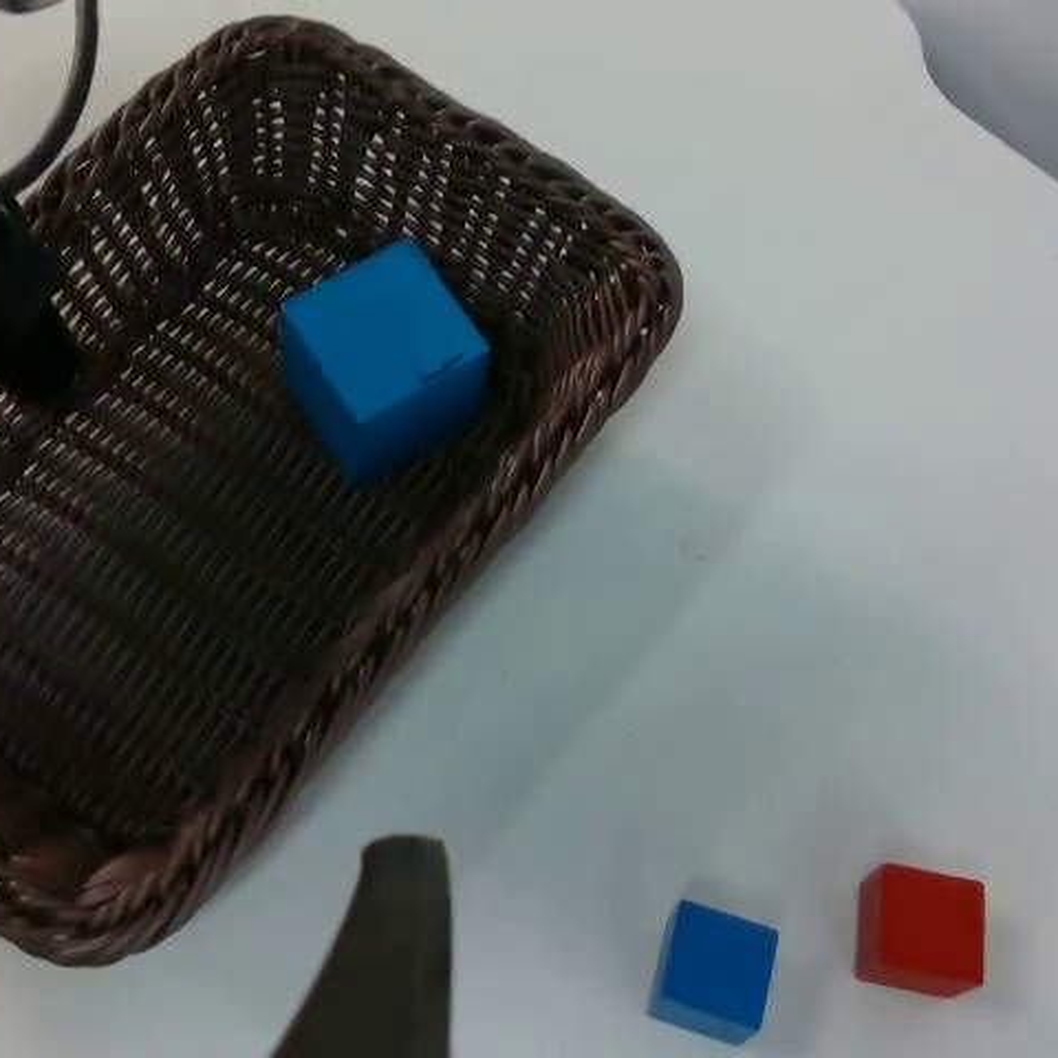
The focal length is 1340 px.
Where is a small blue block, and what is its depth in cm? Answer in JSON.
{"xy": [384, 351], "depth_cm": 42.5}
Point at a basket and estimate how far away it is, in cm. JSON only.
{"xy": [65, 644], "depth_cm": 44.6}
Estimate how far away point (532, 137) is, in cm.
55.2
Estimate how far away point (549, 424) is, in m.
0.411
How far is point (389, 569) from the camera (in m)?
0.455
